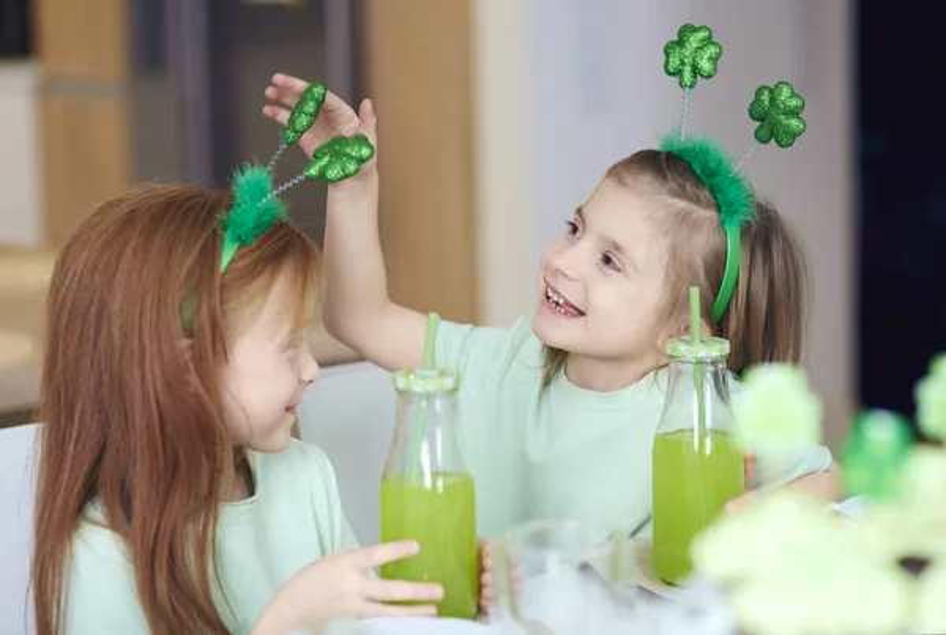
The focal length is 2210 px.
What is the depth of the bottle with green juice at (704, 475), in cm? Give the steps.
Edge pixels: (688, 336), (684, 582)
Actual span ≈ 19.0 cm
Span in the image = √((688 − 684)² + (582 − 336)²) = 246 px
Distance = focal length × actual span / span in the image = 2210 × 19.0 / 246 = 170.7 cm
